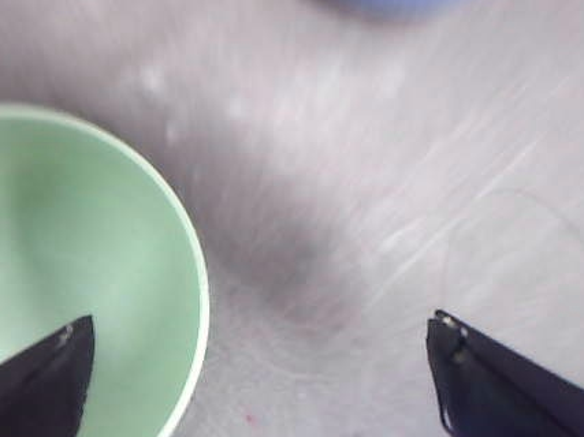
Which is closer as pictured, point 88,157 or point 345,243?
point 88,157

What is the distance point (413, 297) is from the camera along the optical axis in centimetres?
29.7

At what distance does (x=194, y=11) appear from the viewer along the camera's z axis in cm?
32.6

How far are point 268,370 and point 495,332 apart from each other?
4.22 inches

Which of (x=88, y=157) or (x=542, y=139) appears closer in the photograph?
(x=88, y=157)

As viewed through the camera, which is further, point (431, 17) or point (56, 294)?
point (431, 17)

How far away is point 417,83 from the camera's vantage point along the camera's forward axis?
1.059 ft

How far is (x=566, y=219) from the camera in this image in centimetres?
31.1

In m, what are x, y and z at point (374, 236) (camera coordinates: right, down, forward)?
(0.040, 0.009, 0.303)

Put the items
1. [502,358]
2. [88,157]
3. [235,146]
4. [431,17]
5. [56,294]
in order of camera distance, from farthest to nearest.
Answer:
[431,17], [235,146], [56,294], [88,157], [502,358]

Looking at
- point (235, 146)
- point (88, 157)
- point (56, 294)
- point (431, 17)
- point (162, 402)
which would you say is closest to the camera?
point (162, 402)

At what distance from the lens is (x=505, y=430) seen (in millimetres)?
84

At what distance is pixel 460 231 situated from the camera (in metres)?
0.31

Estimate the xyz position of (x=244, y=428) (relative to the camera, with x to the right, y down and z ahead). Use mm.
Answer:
(-21, 94, 278)

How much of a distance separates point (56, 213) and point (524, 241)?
21.9 cm

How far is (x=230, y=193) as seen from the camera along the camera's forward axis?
304mm

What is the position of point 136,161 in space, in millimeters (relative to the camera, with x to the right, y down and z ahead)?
(-58, -21, 227)

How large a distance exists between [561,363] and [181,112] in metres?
0.22

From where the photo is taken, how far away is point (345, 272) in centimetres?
29.8

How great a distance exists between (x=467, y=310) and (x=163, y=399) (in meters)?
0.15

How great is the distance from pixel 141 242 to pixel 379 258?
0.11m

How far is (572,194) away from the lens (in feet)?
1.03

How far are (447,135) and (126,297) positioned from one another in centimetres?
17.6
